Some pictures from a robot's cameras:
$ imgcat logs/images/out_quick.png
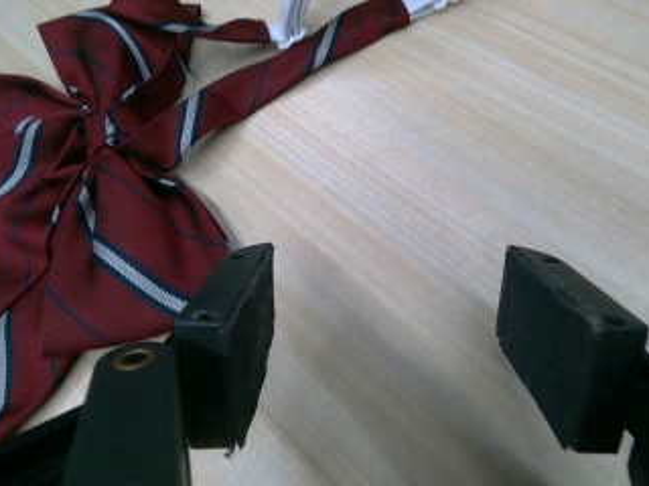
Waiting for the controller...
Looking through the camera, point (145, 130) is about 14 centimetres away.
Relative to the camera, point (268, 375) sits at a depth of 12 centimetres.
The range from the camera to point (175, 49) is 15 centimetres.
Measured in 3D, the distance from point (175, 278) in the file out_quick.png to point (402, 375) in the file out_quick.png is 7 centimetres.
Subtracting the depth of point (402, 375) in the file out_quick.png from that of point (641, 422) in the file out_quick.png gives -5 centimetres.
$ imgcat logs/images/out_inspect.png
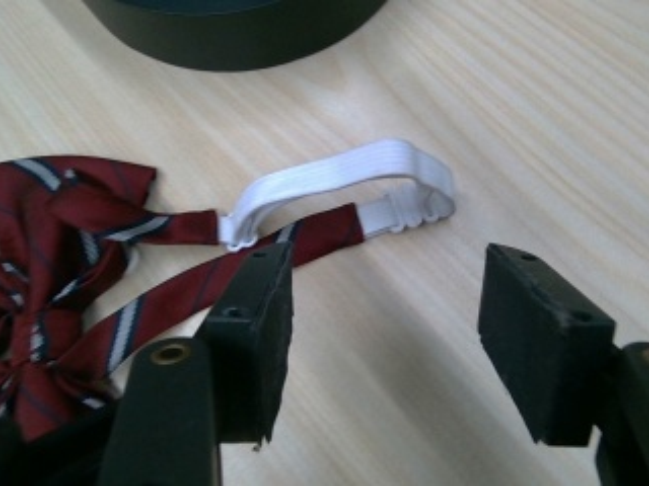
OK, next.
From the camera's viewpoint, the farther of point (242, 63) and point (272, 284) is point (242, 63).
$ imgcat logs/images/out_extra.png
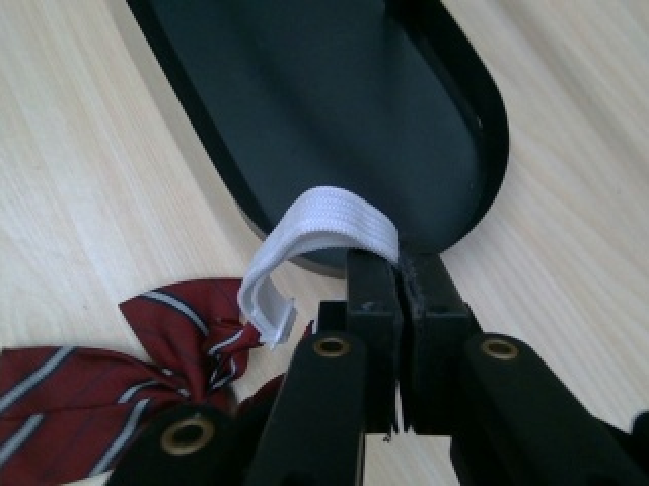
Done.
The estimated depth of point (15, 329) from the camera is 22 centimetres.
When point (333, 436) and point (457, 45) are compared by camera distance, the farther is point (457, 45).
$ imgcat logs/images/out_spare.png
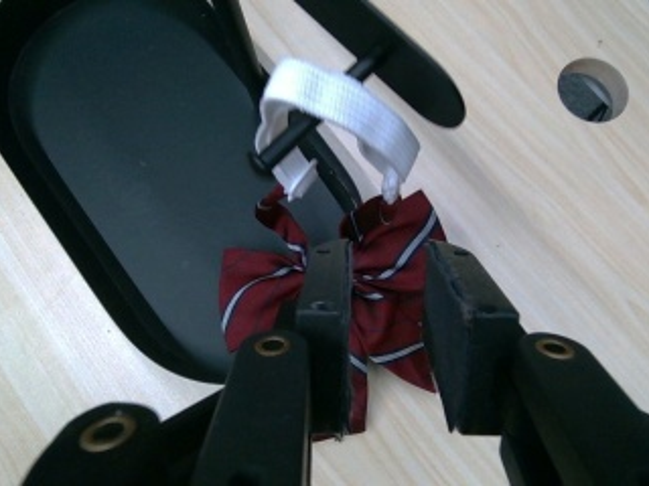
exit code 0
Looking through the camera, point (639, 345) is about 26 centimetres away.
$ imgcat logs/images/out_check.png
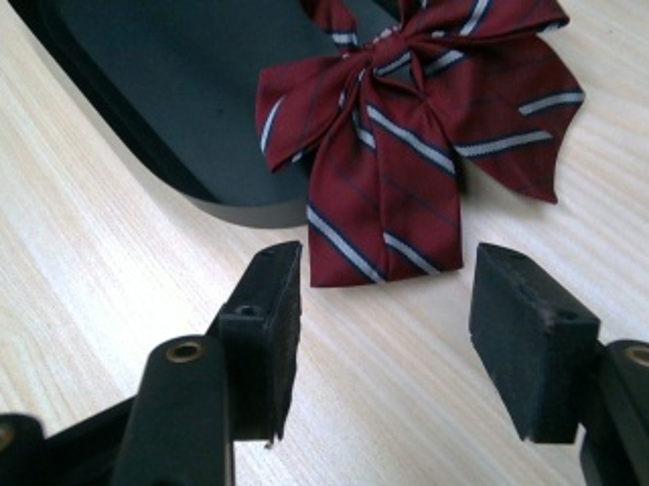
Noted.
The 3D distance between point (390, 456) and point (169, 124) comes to 20 centimetres.
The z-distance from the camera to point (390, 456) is 17 centimetres.
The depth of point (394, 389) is 18 centimetres.
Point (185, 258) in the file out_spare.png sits 28 centimetres from the camera.
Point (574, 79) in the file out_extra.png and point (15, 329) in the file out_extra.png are 35 centimetres apart.
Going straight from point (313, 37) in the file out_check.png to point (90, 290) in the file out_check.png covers 17 centimetres.
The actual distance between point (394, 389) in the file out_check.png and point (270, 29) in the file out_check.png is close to 20 centimetres.
